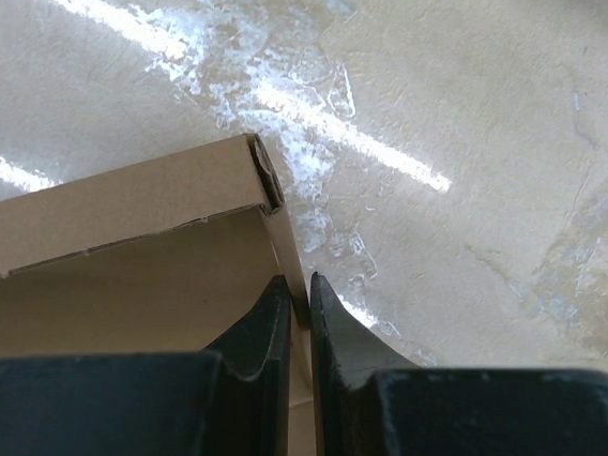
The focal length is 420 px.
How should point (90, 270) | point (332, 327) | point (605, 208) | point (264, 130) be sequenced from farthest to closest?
point (605, 208), point (264, 130), point (90, 270), point (332, 327)

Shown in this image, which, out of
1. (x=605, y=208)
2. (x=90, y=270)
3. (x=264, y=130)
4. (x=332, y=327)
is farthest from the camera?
(x=605, y=208)

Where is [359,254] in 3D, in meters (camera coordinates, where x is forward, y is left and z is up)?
(0.209, -0.027, -0.013)

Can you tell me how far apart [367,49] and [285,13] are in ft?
0.130

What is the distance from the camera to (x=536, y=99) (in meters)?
0.203

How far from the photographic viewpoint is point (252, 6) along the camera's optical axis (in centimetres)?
18.1

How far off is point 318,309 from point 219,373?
0.072m

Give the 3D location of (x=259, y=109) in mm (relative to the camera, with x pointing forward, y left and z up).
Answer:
(190, 20, 53)

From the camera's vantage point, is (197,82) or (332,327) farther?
(197,82)

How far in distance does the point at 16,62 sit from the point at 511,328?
0.884ft

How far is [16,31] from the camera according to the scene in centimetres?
17.3

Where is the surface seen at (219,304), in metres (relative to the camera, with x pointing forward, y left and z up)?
(0.177, 0.035, -0.032)

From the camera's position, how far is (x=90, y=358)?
0.034m

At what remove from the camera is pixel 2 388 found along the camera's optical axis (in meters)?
0.032

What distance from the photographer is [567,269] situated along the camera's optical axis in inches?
8.84

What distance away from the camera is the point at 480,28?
0.194 m

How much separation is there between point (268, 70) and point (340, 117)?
0.039m

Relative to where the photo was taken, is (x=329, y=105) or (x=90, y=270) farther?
(x=329, y=105)

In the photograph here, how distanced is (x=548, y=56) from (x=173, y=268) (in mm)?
198

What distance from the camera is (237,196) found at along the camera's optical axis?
0.100 metres

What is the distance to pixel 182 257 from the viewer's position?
0.171 meters

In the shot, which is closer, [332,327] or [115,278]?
[332,327]

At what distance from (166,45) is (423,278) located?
163 millimetres
